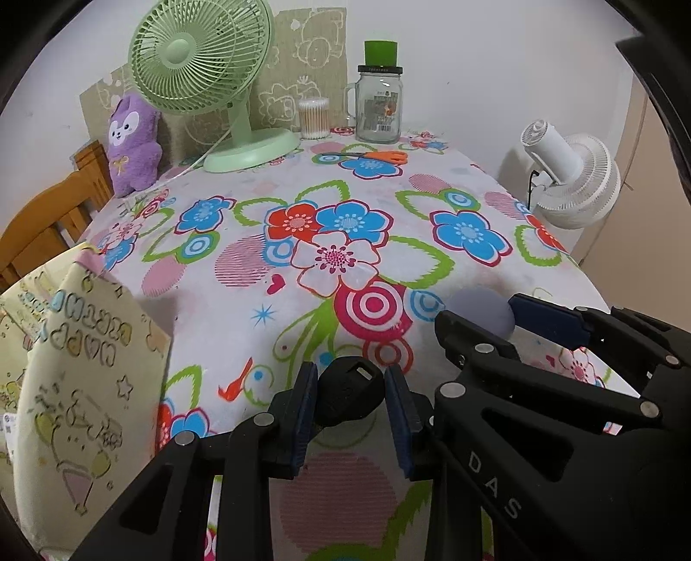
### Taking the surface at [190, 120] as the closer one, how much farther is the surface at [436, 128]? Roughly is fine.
5 inches

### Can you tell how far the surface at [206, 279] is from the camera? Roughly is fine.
8 inches

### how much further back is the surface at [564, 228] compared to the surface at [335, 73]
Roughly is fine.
4 inches

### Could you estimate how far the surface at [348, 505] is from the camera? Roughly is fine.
4 inches

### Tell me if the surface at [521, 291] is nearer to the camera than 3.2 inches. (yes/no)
No

